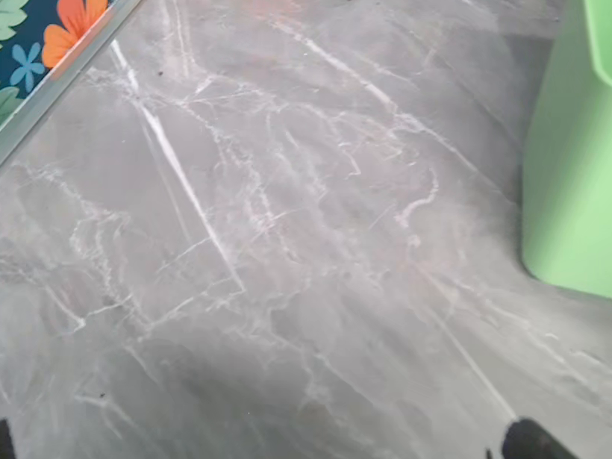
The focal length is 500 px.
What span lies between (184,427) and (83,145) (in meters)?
0.16

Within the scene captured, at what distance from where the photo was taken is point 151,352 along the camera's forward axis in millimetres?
205

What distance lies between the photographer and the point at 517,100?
0.30 metres

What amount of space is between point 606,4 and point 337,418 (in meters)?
0.19

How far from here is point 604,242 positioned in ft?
0.64

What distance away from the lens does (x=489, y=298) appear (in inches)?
8.92

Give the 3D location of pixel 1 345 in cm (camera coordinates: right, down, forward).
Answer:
(-12.6, 4.4, 20.3)

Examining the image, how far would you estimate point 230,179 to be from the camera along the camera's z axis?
25.9 centimetres

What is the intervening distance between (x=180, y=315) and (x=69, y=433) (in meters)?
0.06

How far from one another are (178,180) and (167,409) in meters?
0.11

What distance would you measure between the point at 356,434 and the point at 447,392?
0.04 m

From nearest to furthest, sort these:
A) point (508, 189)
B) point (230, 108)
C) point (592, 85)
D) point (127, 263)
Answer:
point (592, 85) → point (127, 263) → point (508, 189) → point (230, 108)

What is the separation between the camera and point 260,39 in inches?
13.02

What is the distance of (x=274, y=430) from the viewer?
7.58 inches

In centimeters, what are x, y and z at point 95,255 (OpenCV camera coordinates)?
(-9.9, 1.1, 22.9)

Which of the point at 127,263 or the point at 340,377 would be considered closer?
the point at 340,377

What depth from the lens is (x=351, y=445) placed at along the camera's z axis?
0.628 ft

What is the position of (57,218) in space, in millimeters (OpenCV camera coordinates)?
(-125, -6, 240)

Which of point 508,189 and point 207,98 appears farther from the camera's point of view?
point 207,98

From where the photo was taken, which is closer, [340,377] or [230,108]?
[340,377]

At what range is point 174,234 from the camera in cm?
23.7

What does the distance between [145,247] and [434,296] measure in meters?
0.13

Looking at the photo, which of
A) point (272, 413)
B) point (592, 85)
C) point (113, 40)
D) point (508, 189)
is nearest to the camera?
point (592, 85)
